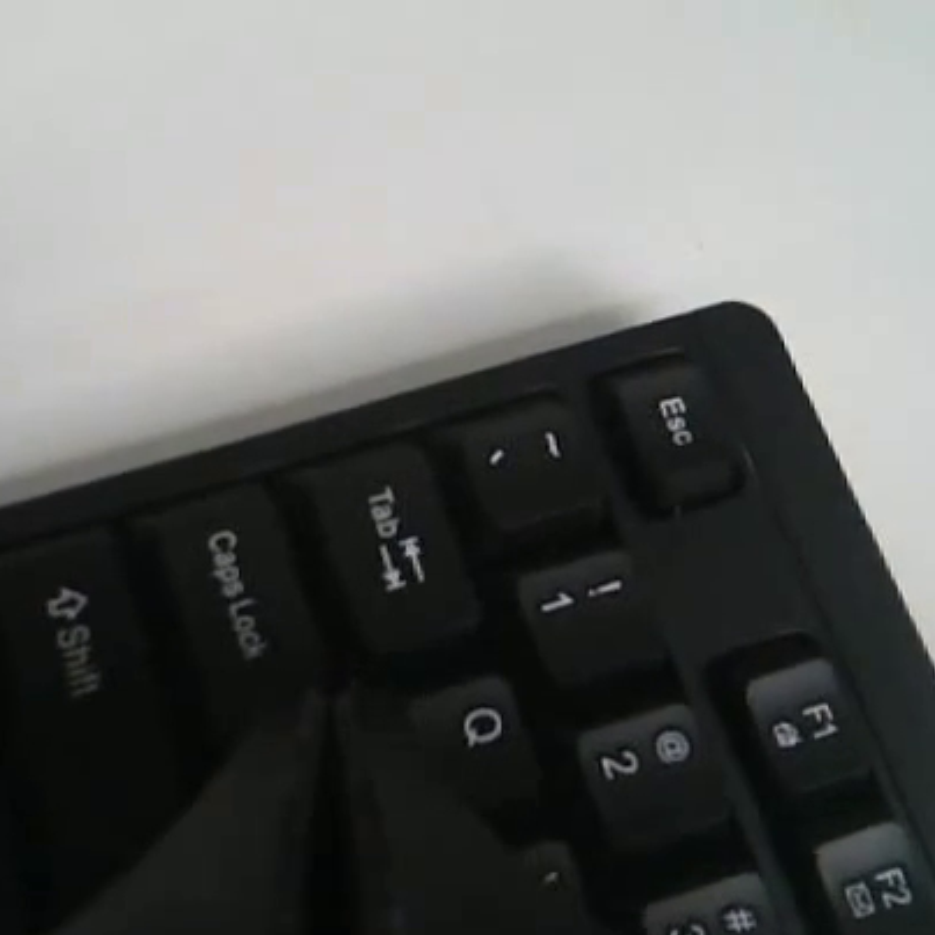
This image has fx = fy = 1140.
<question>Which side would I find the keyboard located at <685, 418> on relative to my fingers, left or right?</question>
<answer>right</answer>
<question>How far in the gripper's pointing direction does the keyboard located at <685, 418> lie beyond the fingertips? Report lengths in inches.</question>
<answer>about 1.3in</answer>
